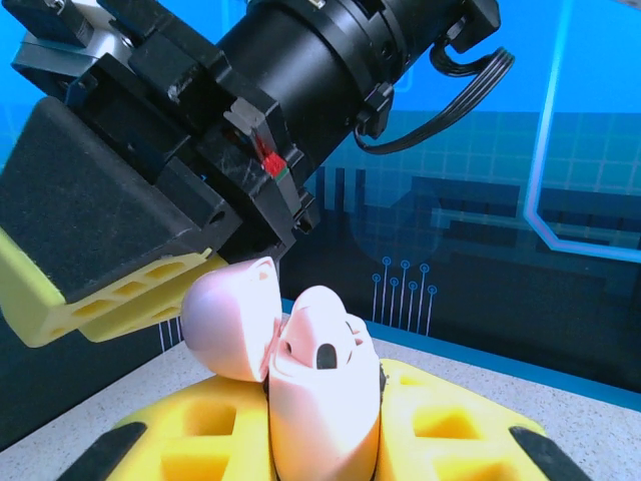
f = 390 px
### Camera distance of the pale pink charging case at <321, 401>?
6.3cm

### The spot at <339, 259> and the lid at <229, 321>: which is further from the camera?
the spot at <339, 259>

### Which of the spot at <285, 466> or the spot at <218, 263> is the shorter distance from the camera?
the spot at <285, 466>

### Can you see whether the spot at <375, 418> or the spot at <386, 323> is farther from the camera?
the spot at <386, 323>

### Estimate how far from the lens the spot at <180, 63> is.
9.2cm

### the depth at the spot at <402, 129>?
67.4cm

